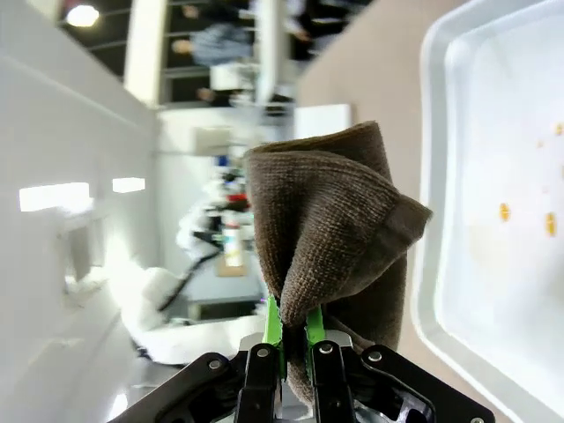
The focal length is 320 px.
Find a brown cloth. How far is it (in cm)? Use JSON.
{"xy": [336, 228], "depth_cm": 11.3}
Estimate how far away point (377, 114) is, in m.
0.489
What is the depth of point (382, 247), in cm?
11.5
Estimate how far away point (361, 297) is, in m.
0.142
